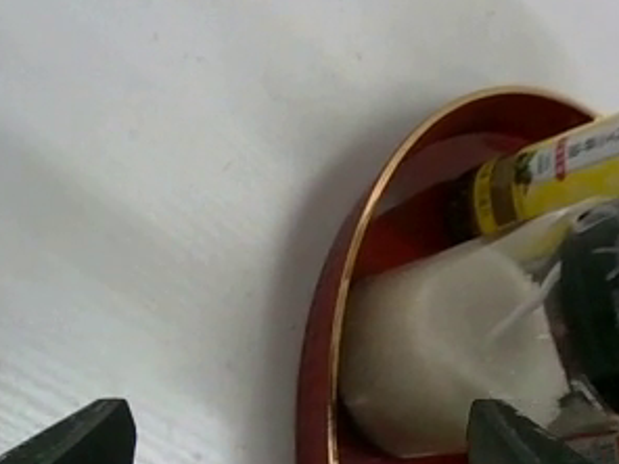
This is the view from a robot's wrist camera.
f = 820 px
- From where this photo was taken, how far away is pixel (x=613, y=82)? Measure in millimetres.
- 452 millimetres
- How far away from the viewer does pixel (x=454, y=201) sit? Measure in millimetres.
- 313 millimetres
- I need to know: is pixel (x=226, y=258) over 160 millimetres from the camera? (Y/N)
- Y
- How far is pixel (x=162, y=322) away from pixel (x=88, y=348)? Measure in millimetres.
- 23 millimetres
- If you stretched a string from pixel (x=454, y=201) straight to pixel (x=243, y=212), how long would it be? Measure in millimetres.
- 92 millimetres
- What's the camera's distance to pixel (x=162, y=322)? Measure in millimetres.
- 230 millimetres
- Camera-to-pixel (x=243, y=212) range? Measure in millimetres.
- 261 millimetres
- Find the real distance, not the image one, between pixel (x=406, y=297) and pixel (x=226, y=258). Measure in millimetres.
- 56 millimetres
